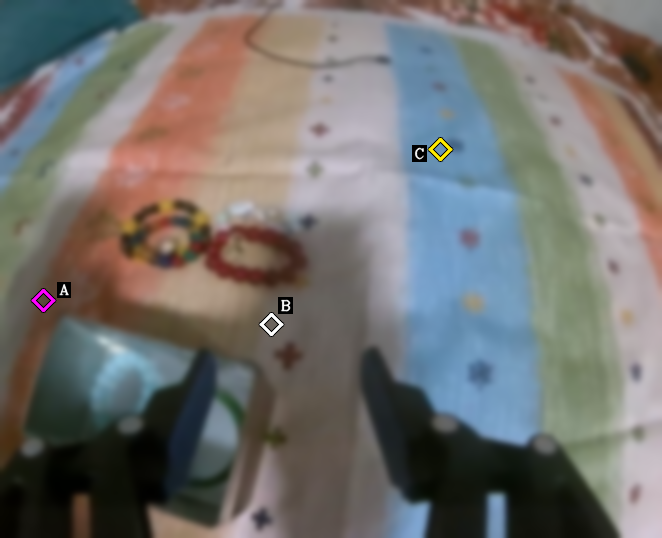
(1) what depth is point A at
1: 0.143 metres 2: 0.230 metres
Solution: 2
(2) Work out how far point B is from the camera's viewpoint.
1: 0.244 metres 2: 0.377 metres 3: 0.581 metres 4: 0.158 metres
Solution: 1
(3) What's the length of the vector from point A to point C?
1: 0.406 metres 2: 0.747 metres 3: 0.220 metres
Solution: 1
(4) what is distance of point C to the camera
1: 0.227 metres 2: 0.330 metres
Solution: 2
